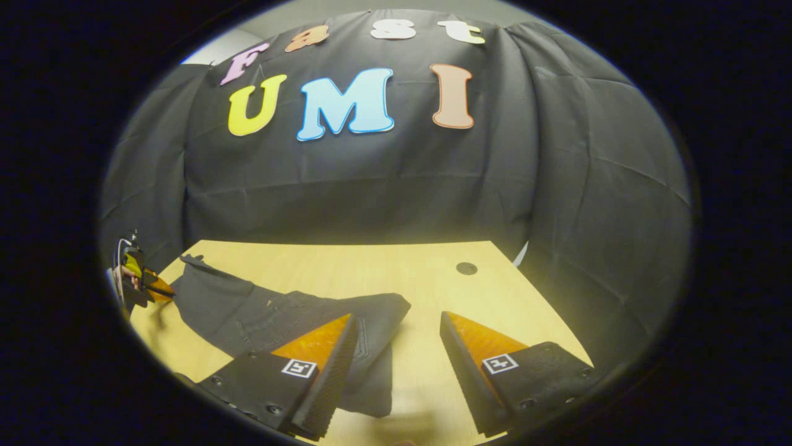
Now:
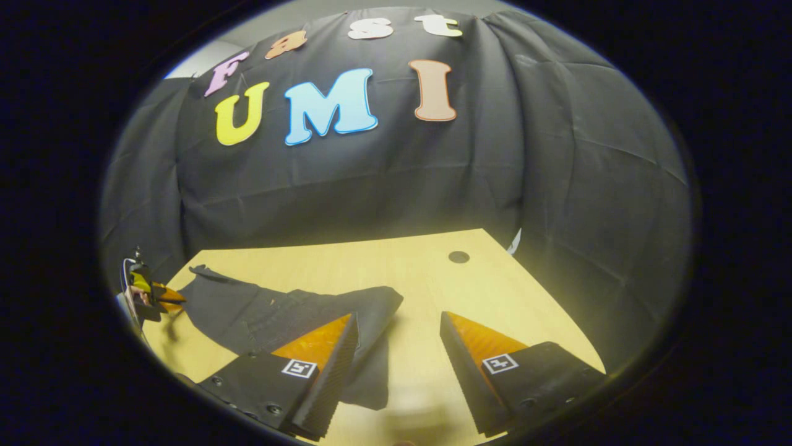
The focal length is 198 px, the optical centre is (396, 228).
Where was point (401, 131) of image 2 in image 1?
[417, 135]
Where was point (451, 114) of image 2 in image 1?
[469, 122]
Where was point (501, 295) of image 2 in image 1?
[507, 309]
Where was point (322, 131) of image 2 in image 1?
[335, 129]
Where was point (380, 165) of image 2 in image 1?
[393, 169]
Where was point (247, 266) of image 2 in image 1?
[246, 261]
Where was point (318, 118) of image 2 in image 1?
[333, 115]
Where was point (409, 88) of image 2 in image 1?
[429, 92]
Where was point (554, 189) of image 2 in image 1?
[565, 205]
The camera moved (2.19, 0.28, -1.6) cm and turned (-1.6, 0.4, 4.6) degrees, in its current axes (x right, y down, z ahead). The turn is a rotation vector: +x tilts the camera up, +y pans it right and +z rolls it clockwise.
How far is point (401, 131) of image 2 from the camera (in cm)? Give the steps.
Match in image 1: (417, 135)
Lens distortion: too large to triangulate
Depth by eye ≈ 65.3 cm
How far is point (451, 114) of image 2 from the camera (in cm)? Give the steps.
Match in image 1: (469, 122)
Lens distortion: too large to triangulate
Depth by eye ≈ 63.0 cm
